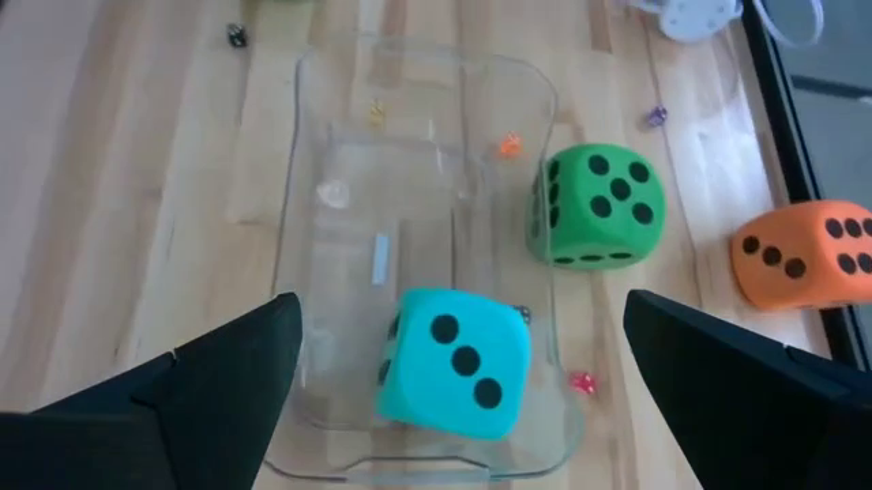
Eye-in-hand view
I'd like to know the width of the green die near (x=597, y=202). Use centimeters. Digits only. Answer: 9.8
